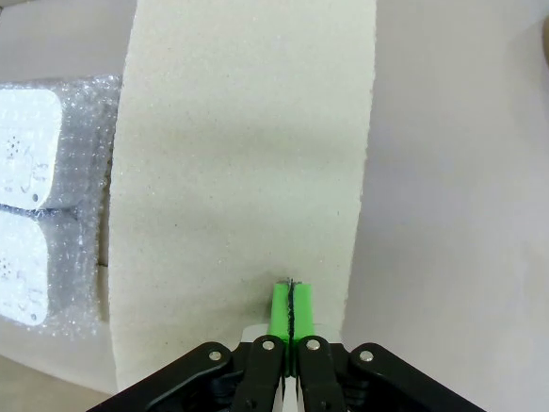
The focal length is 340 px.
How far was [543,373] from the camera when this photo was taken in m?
0.249

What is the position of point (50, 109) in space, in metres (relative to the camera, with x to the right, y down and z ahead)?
(-0.120, -0.052, 0.150)

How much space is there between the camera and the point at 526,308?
24.2cm

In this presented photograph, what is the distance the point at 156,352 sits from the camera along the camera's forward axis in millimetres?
140

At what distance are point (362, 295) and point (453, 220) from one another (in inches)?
3.52

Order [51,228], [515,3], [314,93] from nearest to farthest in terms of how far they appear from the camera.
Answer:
[314,93] < [51,228] < [515,3]

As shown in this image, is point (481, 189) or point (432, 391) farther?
point (481, 189)

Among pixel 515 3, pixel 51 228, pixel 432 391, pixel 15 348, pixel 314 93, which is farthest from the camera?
pixel 15 348

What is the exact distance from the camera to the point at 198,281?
0.138 m

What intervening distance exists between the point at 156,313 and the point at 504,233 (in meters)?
0.259

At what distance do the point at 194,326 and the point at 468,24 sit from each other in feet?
0.946

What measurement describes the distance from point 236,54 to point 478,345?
0.290 m

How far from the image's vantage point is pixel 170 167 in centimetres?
14.0

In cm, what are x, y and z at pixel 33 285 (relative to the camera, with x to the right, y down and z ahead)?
(-14.1, 4.6, 16.1)

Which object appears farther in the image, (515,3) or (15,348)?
(15,348)

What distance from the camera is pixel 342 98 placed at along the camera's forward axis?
13.9 cm

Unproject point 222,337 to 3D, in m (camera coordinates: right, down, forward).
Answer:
(-0.023, 0.057, 0.141)

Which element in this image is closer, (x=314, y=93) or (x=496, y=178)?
(x=314, y=93)

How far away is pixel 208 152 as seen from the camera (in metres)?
0.140

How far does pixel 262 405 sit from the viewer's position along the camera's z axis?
74mm

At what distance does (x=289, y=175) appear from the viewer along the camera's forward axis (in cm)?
14.1

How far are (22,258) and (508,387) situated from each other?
0.420 m

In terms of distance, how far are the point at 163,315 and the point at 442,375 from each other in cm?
24.2
